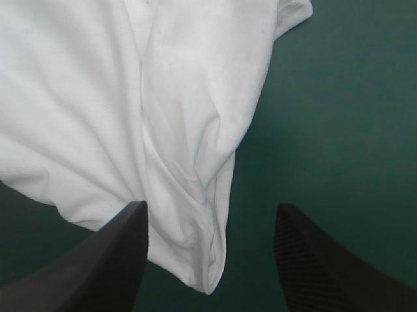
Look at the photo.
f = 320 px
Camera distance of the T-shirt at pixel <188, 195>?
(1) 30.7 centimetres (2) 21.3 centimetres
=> 2
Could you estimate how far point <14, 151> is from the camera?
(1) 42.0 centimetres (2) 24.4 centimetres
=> 2
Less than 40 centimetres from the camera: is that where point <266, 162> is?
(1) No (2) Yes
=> 2
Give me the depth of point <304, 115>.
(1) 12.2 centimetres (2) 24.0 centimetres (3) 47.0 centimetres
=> 2
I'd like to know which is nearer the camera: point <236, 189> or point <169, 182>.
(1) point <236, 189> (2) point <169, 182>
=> 2
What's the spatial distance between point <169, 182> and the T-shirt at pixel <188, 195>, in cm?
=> 1.6 centimetres.
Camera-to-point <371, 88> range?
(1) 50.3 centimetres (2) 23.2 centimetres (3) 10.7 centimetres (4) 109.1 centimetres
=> 2
